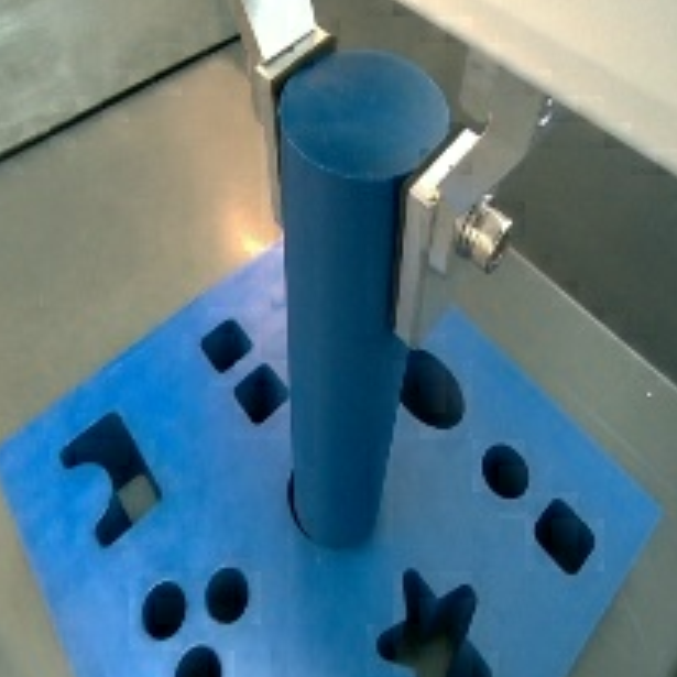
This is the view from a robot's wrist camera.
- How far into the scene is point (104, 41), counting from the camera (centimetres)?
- 48.0 centimetres
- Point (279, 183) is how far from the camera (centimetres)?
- 12.9 centimetres
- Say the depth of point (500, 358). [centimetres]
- 27.8 centimetres
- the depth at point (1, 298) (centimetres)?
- 36.2 centimetres
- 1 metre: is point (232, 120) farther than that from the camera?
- no
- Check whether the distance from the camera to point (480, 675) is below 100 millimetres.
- no
